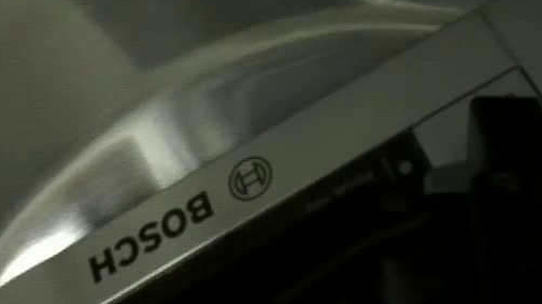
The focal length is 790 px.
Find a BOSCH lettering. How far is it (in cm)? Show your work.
Location: (160, 230)
Edges: (90, 271), (210, 202)
Size in the image = sqrt((210 - 90)^2 + (271 - 202)^2) = 138 px
Actual size: about 3.4 cm
Depth = focal length * actual size / size in the image = 790 * 3.4 / 138 = 19.5 cm
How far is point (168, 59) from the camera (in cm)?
24.6
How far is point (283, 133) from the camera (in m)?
0.20
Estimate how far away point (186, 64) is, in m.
0.24
